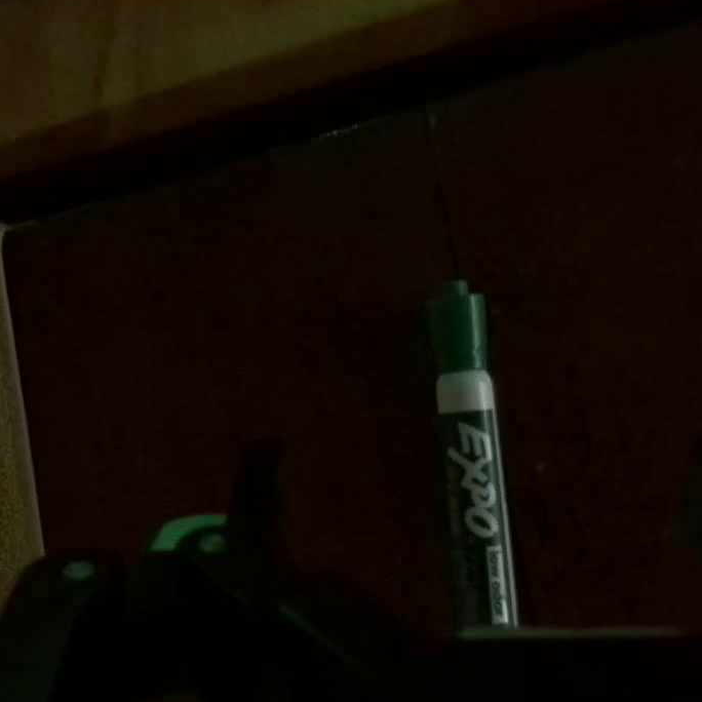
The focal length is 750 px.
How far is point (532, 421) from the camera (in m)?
0.23
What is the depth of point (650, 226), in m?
0.23
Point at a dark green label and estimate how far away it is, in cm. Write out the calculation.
Pixel: (469, 434)
Opposite edges: (450, 522), (506, 516)
Size in the image = sqrt((506 - 450)^2 + (522 - 516)^2) = 56 px
Actual size: about 1.6 cm
Depth = focal length * actual size / size in the image = 750 * 1.6 / 56 = 21.4 cm
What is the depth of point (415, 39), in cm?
23.9
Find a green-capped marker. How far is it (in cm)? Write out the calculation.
Pixel: (455, 311)
Opposite edges: (442, 458), (499, 452)
Size in the image = sqrt((499 - 442)^2 + (458 - 452)^2) = 57 px
Actual size: about 1.7 cm
Depth = focal length * actual size / size in the image = 750 * 1.7 / 57 = 22.4 cm
